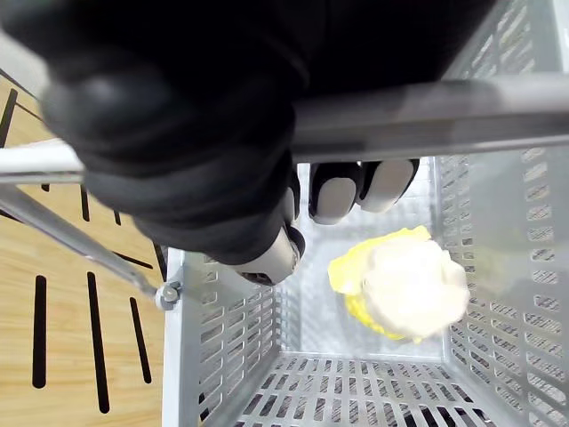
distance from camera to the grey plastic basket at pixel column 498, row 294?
7.6 inches

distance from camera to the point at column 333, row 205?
3.8 inches

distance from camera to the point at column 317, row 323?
13.2 inches

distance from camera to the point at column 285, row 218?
3.3 inches

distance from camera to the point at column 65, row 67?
1.5 inches

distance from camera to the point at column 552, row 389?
5.8 inches

